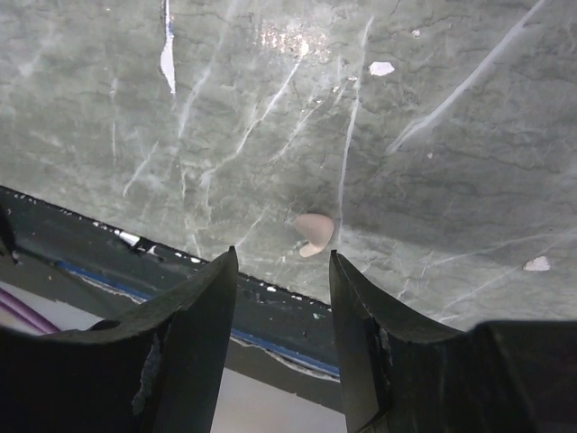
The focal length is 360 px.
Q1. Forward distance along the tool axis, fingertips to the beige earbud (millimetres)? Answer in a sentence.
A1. The approach depth from the fingertips to the beige earbud is about 24 mm.

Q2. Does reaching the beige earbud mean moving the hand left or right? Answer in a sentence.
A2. Compared with the jaws, the beige earbud is off to the right.

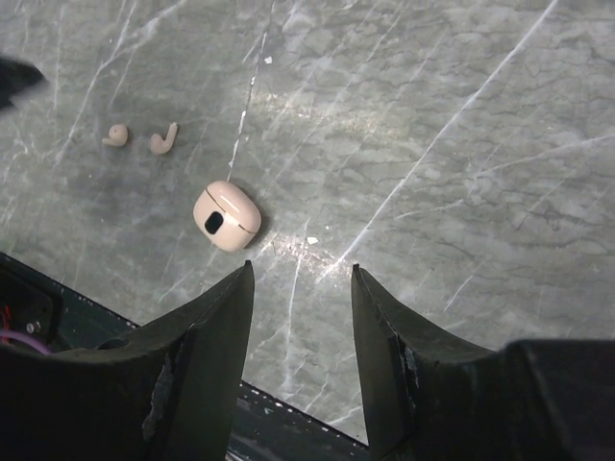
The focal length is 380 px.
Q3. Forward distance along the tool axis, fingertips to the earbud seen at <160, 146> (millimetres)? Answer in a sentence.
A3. The approach depth from the fingertips to the earbud seen at <160, 146> is about 176 mm.

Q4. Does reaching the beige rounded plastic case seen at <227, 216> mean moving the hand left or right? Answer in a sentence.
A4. Compared with the jaws, the beige rounded plastic case is off to the left.

